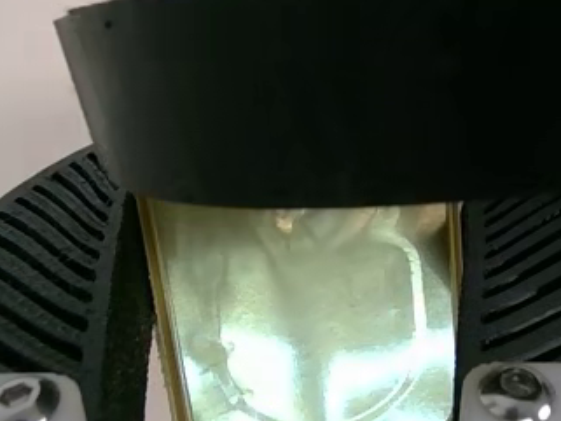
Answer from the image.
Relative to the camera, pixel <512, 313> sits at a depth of 3.4in.
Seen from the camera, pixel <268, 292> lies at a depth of 4.5in.
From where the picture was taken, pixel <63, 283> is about 3.8in away.
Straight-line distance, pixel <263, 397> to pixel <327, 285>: 0.8in.
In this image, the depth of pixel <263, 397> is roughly 4.6in.
